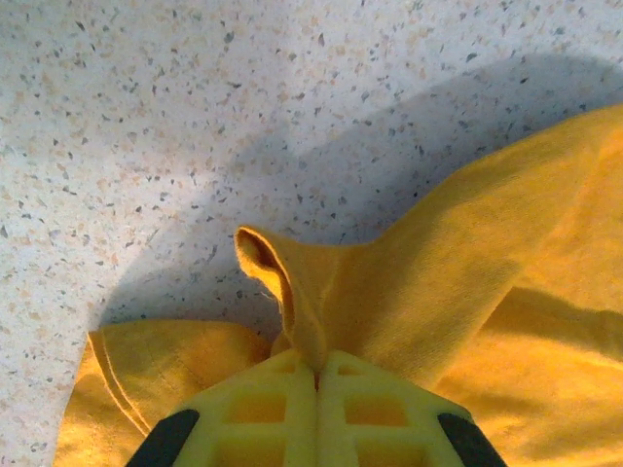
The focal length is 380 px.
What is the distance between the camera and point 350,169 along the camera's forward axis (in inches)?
5.80

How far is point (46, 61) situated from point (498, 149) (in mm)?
172

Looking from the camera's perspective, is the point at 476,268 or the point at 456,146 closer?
the point at 476,268

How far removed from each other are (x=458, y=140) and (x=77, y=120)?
0.472ft

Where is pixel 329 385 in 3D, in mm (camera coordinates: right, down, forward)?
(3, 29, 71)

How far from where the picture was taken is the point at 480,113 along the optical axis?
0.149 meters

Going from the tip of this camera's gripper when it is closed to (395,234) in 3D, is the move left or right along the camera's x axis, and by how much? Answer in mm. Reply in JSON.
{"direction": "right", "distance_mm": 29}

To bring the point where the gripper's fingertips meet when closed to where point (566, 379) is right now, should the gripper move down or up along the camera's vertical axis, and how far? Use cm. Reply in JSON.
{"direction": "down", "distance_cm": 2.7}

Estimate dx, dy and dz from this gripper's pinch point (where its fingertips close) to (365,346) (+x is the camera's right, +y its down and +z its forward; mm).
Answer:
(16, 2, 28)

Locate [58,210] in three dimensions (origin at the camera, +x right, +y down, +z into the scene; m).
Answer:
(-0.094, -0.008, 0.140)

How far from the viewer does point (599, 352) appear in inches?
5.88

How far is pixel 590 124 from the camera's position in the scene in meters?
0.135

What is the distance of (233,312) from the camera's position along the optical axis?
0.499 feet

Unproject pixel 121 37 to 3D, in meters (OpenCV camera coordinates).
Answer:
(-0.067, -0.069, 0.133)

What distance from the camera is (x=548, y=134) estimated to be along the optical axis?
0.136 meters

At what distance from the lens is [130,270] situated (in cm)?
14.6

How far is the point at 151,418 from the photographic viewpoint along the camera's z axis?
0.134m

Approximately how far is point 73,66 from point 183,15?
0.043m

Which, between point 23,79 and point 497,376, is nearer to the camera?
point 23,79

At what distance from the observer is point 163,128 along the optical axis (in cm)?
13.9

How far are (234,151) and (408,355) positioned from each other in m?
0.095

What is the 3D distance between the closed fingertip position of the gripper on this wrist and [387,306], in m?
0.041

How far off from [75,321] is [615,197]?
22.0cm
